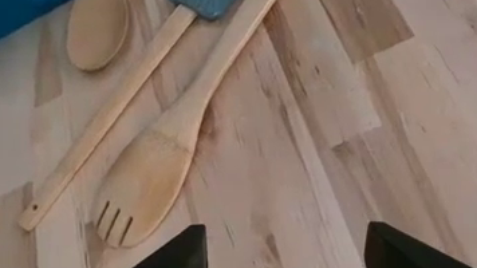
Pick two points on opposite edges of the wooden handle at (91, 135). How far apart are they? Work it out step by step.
Actual size ≈ 21.7 cm
Opposite edges: (22, 227), (188, 9)
Size in the image = √((188 - 22)² + (227 - 9)²) = 274 px
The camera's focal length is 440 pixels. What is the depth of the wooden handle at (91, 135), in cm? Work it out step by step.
Depth = focal length × actual size / size in the image = 440 × 21.7 / 274 = 34.8 cm
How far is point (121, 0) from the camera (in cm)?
38.8
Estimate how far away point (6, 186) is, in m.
0.362
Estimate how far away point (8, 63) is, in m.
0.418
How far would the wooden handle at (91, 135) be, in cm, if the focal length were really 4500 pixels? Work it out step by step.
Depth = focal length × actual size / size in the image = 4500 × 21.7 / 274 = 356.4 cm
